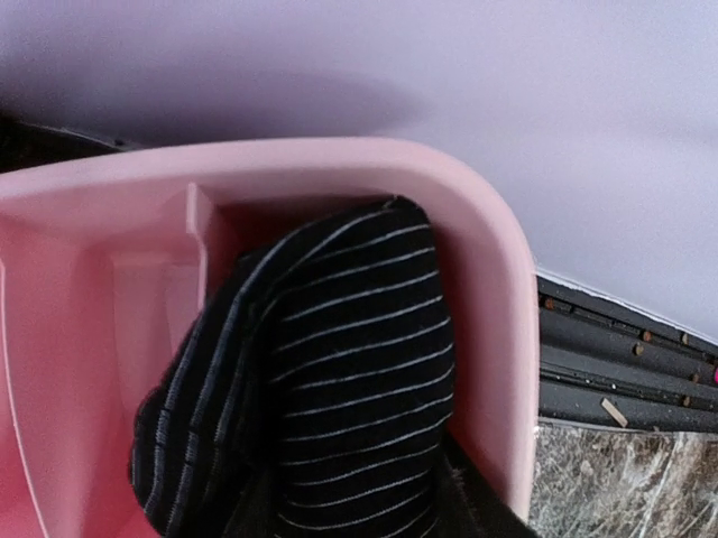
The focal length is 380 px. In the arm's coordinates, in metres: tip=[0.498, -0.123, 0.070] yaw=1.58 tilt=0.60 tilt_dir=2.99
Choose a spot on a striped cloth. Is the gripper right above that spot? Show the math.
Striped cloth: pixel (310, 374)
Spot straight below the gripper: (350, 463)
Error right in the image ~ -0.011 m
Error up in the image ~ 0.028 m
Image right, in the arm's axes = (cos(yaw), sin(yaw)) = (cos(1.58), sin(1.58)) = (-0.009, 1.000)
Image up, in the arm's axes = (-sin(yaw), cos(yaw)) = (-1.000, -0.009)
Move = error right * image right + error up * image up = -0.011 * (-0.009, 1.000) + 0.028 * (-1.000, -0.009) = (-0.028, -0.011) m
New position = tip + move = (0.498, -0.123) + (-0.028, -0.011) = (0.470, -0.134) m
Length of the move = sqrt((-0.028)**2 + (-0.011)**2) = 0.030 m
Lined up (within 0.02 m)? 0.030 >= 0.02, so no
